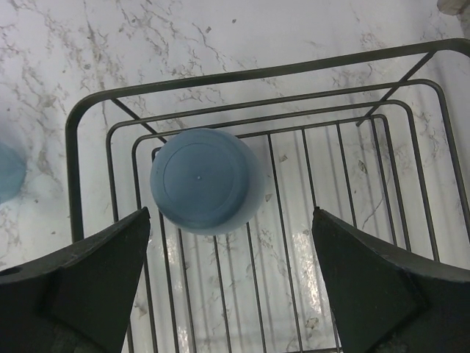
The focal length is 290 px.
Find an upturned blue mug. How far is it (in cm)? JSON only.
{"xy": [202, 181], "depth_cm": 14.7}
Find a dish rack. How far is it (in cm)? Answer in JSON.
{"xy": [70, 176], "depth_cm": 17.0}
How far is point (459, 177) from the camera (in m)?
0.258
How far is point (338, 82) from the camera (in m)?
0.276
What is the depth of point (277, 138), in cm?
27.6
